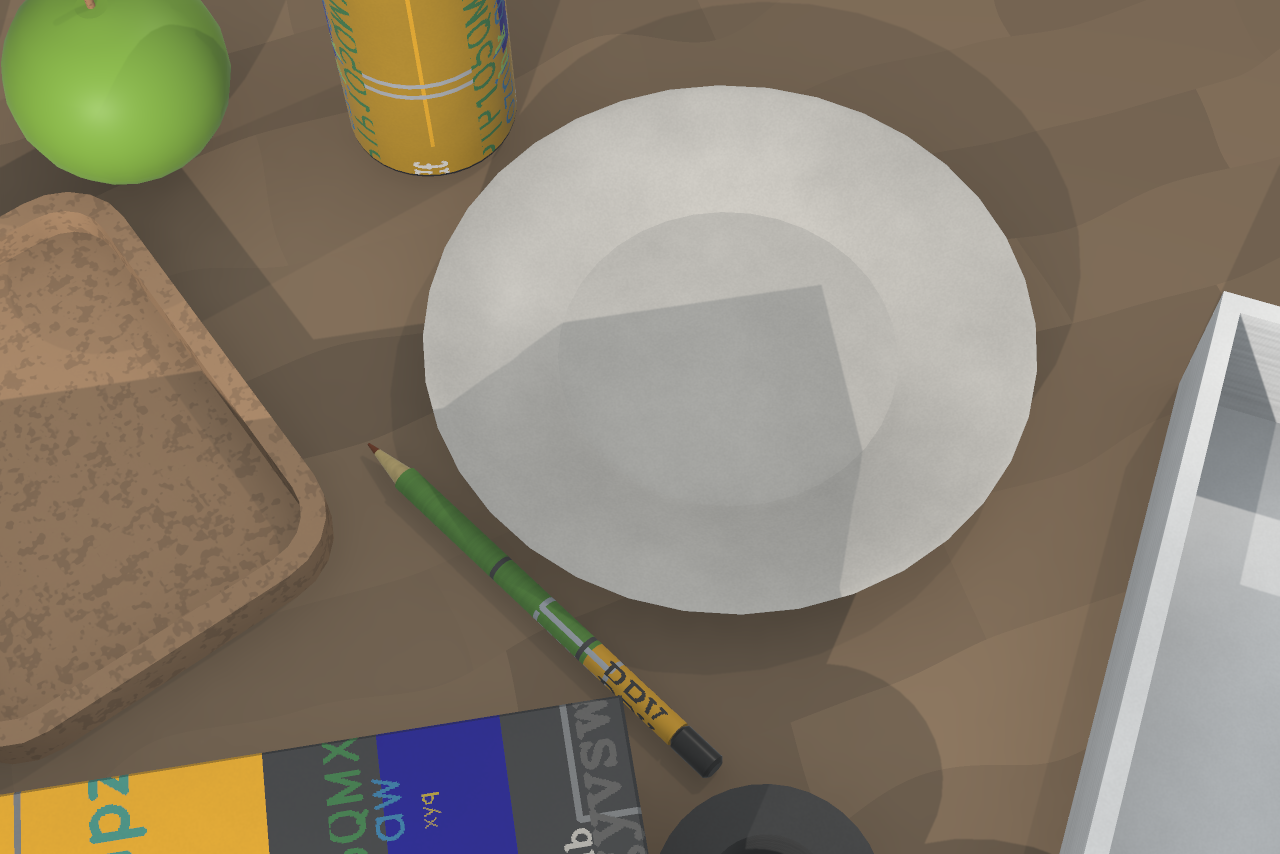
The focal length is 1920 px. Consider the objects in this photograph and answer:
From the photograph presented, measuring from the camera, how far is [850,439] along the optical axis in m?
0.554

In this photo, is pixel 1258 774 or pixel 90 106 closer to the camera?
pixel 1258 774

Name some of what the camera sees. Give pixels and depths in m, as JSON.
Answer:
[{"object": "pen", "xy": [553, 617], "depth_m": 0.525}]

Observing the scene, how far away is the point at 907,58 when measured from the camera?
62.4 centimetres

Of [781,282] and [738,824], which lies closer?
[738,824]

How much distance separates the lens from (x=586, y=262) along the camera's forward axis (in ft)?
1.911

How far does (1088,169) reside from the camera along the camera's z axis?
1.978 feet

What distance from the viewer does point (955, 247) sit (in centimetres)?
57.3

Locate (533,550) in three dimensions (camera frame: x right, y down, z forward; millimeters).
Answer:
(-30, 35, 543)

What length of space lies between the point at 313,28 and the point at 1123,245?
0.887 ft

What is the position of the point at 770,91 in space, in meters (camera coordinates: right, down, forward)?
(0.041, -0.104, 0.597)

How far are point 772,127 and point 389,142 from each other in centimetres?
11.8

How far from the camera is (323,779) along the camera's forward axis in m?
0.444

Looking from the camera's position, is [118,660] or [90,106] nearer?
[118,660]

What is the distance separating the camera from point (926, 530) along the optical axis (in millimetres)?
527

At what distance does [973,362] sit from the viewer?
556mm

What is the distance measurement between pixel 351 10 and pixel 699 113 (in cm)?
11.7

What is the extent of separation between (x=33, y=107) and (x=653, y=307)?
0.191 m
